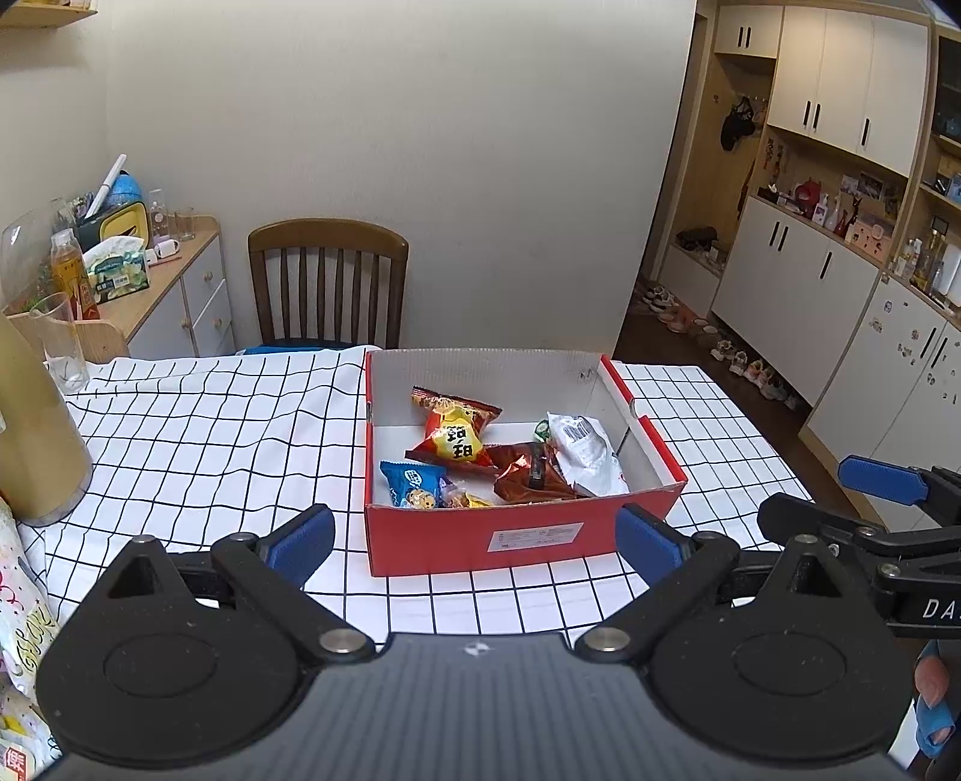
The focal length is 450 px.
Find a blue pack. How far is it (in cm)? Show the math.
Position in the image: (412, 484)
Opposite edges: (388, 484), (444, 485)
Span in the image = sqrt((444 - 388)^2 + (485 - 484)^2) = 56 px
Real span ≈ 5.5 cm
Depth = focal length * real span / span in the image = 450 * 5.5 / 56 = 44.2 cm
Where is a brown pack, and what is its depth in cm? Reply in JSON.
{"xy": [529, 478], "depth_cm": 42.7}
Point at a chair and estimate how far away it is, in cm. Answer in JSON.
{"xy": [329, 283], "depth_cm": 118.0}
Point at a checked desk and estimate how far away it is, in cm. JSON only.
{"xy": [211, 433], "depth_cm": 47.8}
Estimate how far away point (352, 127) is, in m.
0.95
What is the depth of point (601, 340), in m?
1.53
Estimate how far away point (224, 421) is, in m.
0.50
